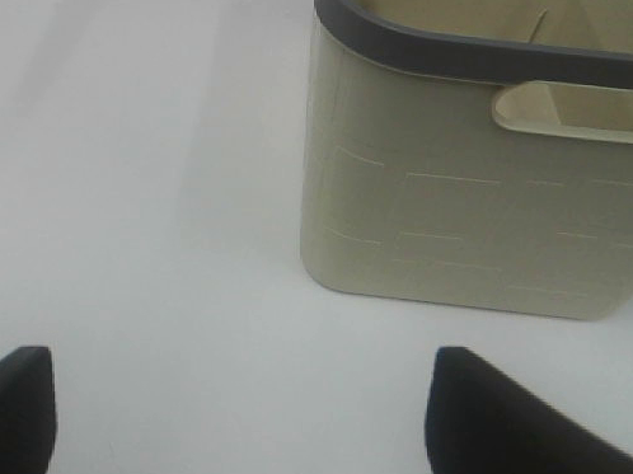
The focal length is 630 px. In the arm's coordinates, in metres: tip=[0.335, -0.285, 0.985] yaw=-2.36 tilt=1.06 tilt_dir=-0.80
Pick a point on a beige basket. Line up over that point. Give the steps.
Beige basket: pixel (446, 197)
Spot straight below the gripper: below the image
Gap right in the image ≈ 0.113 m
Gap up in the image ≈ 0.169 m
Image right, in the arm's axes = (cos(yaw), sin(yaw)) = (cos(-2.36), sin(-2.36)) = (-0.710, -0.704)
Image up, in the arm's axes = (-sin(yaw), cos(yaw)) = (0.704, -0.710)
Move = gap right × image right + gap up × image up = 0.113 × (-0.710, -0.704) + 0.169 × (0.704, -0.710) = (0.039, -0.200) m
Target = tip + move = (0.335, -0.285) + (0.039, -0.200) = (0.374, -0.485) m
Length of the move = √(0.039² + (-0.200)²) = 0.204 m
Already lined up (within 0.02 m)? 0.204 ≥ 0.02, so no
